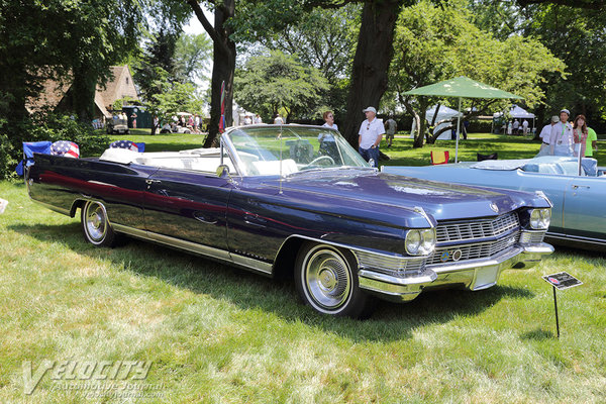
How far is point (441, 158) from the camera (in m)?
9.227
